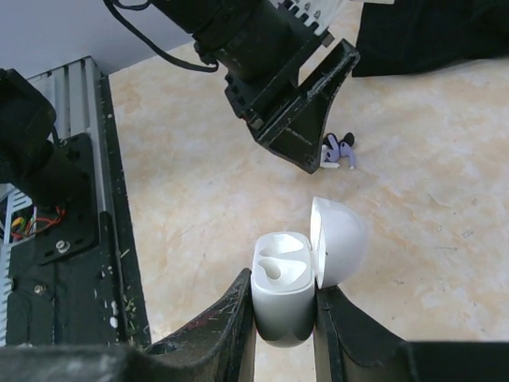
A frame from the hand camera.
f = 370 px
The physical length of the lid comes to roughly 2.7 centimeters.
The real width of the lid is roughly 1.9 centimeters.
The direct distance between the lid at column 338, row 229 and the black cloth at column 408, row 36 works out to 45.2 centimeters.
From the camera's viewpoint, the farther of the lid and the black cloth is the black cloth.
